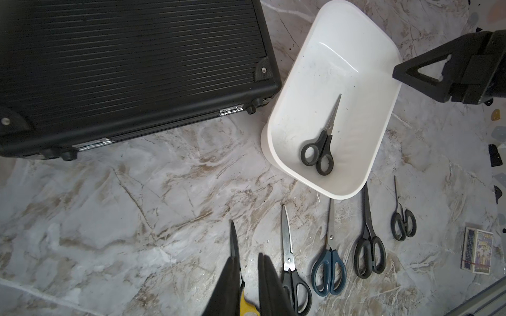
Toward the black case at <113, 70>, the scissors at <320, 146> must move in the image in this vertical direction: up.
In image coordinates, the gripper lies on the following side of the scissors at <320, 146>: left.
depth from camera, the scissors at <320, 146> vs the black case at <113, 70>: farther
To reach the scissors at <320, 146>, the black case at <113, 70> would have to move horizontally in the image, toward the right.
